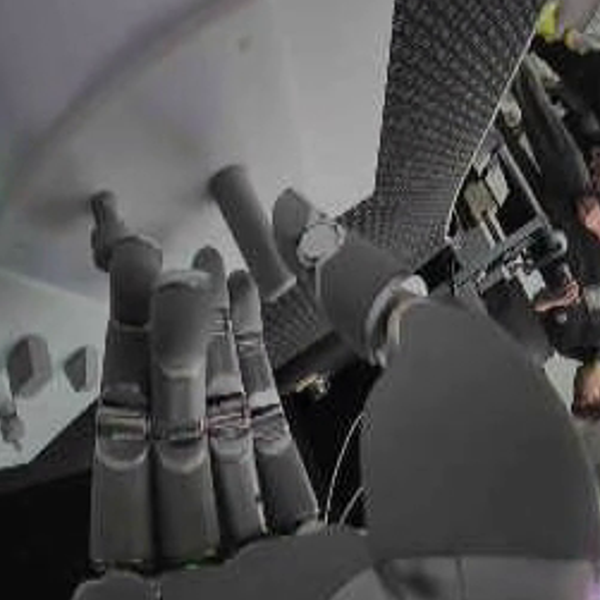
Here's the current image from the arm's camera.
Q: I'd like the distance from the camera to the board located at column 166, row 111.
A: ~8.9 centimetres.
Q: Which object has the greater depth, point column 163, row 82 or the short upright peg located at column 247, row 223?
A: The short upright peg located at column 247, row 223.
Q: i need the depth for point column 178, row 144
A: ~10.2 centimetres.
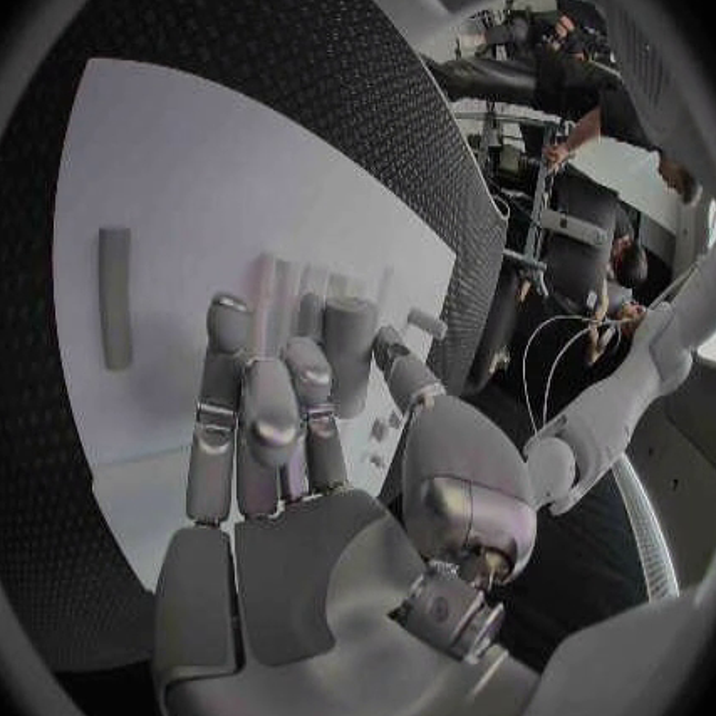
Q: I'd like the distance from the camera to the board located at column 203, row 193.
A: ~8.1 centimetres.
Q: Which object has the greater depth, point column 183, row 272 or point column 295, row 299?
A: Point column 295, row 299.
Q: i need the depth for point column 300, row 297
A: ~13.4 centimetres.
